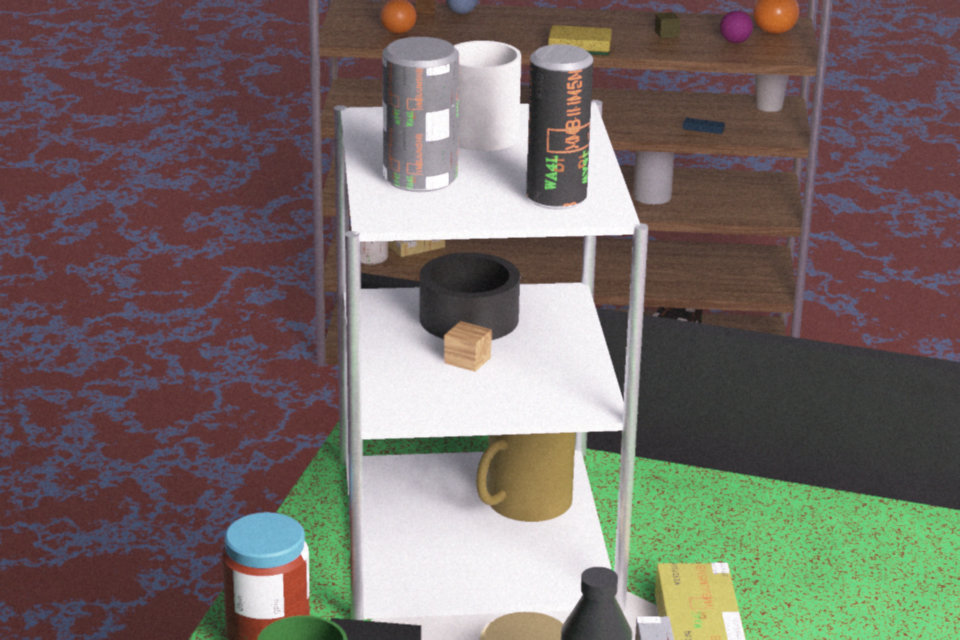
The camera sees the block @ <467, 346> at a depth of 6.6 feet.
A string stretched from the point at <350, 529> to the point at <841, 231> would measure 9.0 feet.
The can @ <420, 114> lies at roughly 6.1 feet from the camera.
